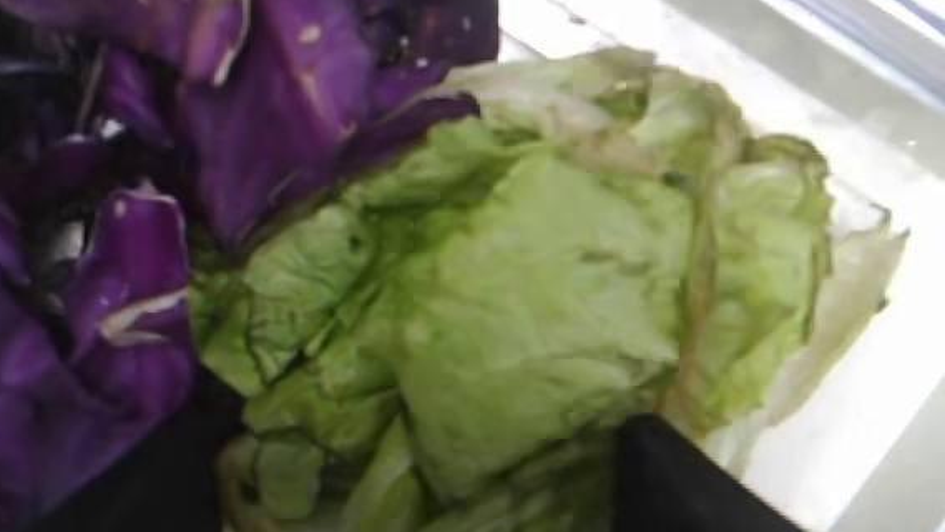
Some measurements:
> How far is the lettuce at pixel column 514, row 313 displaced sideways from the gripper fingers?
right by 12 millimetres
